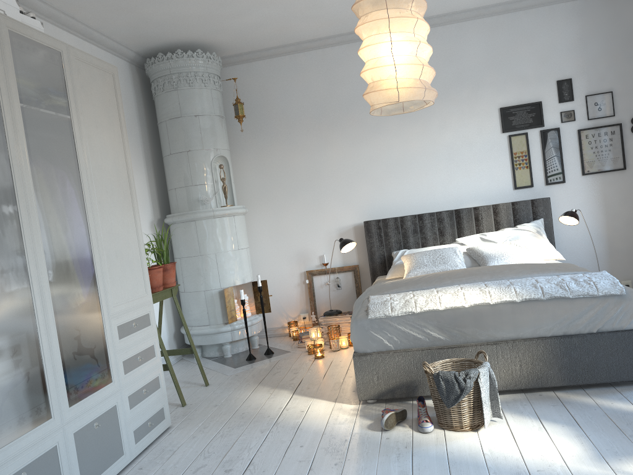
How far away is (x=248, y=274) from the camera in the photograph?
5096mm

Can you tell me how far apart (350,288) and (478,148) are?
1804mm

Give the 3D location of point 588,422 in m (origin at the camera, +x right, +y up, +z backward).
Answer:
(1.31, -0.84, -2.64)

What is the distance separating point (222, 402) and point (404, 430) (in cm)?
137

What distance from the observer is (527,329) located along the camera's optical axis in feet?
9.91

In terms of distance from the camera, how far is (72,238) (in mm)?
3349

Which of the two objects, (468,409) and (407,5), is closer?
(407,5)

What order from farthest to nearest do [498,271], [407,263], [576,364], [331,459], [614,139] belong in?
[614,139]
[407,263]
[498,271]
[576,364]
[331,459]

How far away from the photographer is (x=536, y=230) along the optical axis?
187 inches

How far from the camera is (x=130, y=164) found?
3.24 metres

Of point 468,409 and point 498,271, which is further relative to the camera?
point 498,271

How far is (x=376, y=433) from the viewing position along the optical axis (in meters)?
2.84

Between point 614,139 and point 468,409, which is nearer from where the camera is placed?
point 468,409

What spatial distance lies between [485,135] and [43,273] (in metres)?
4.04

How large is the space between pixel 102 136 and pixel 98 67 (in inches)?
15.5

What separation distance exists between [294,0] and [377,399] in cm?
301

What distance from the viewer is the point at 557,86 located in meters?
4.95

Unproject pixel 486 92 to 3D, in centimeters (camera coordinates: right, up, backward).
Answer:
(157, 143, -506)

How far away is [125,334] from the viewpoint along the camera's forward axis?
2.97 m

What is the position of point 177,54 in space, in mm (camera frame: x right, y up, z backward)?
(-1214, 1678, -4773)

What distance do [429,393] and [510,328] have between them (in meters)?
0.60

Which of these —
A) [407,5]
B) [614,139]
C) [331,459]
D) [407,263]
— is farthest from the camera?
[614,139]

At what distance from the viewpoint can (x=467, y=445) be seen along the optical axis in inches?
101
